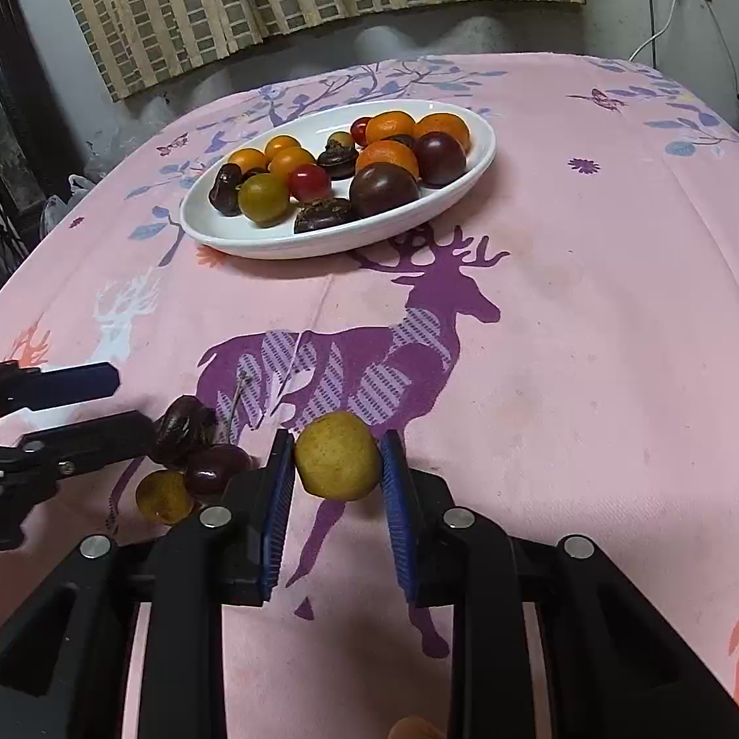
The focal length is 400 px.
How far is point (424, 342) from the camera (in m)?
0.186
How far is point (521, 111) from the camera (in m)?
0.339
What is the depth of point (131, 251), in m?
0.350
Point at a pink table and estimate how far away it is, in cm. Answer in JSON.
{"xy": [598, 353], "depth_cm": 15.3}
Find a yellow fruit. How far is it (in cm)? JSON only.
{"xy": [337, 463], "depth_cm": 11.1}
